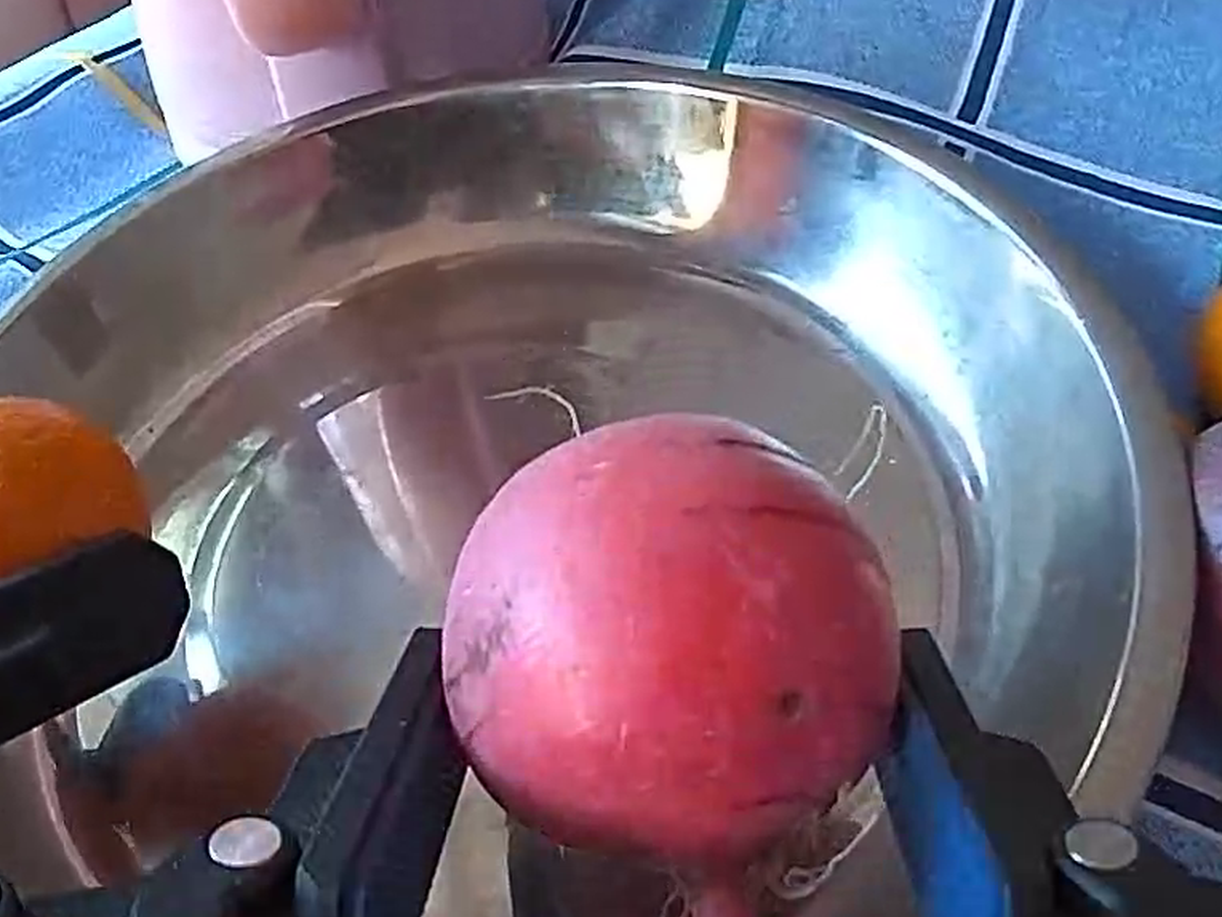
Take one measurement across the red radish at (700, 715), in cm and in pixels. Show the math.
Physical size: about 4.3 cm
Edge pixels: (561, 844), (878, 553)
Size in pixels = sqrt((878 - 561)^2 + (844 - 553)^2) = 430 px
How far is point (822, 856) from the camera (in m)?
0.126
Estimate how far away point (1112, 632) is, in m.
0.115
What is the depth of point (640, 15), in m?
0.297
